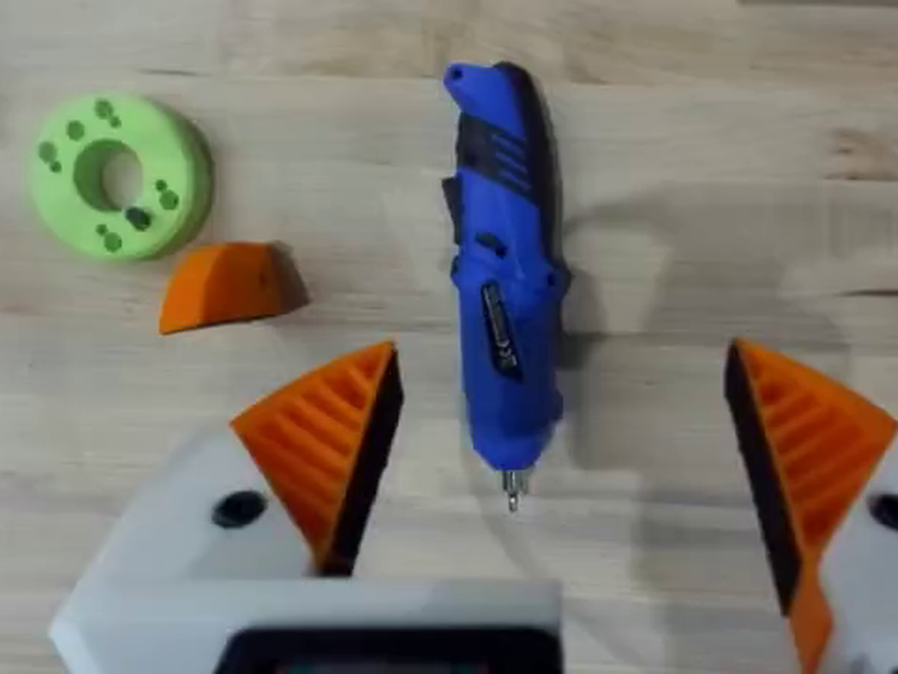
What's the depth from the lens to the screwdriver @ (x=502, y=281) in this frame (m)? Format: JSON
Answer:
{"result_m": 0.330}
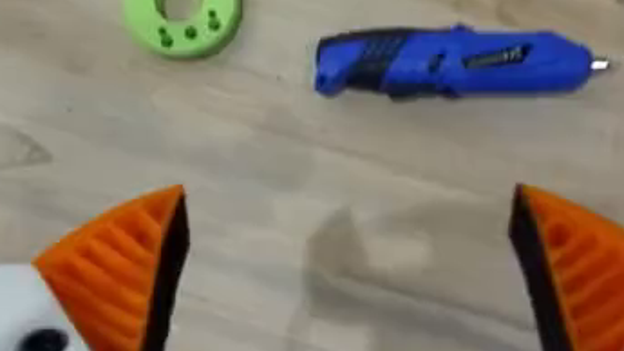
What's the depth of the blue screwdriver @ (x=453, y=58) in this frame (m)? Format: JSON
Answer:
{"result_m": 0.477}
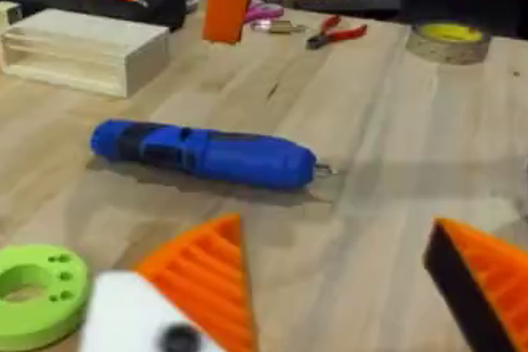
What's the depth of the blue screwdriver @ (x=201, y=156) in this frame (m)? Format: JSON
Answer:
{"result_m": 0.506}
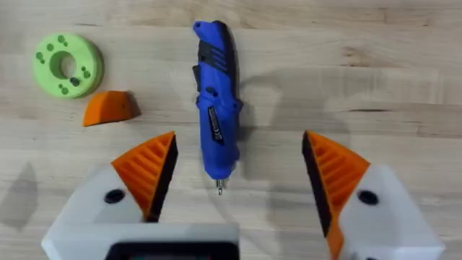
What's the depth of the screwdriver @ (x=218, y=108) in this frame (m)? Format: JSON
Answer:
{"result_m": 0.329}
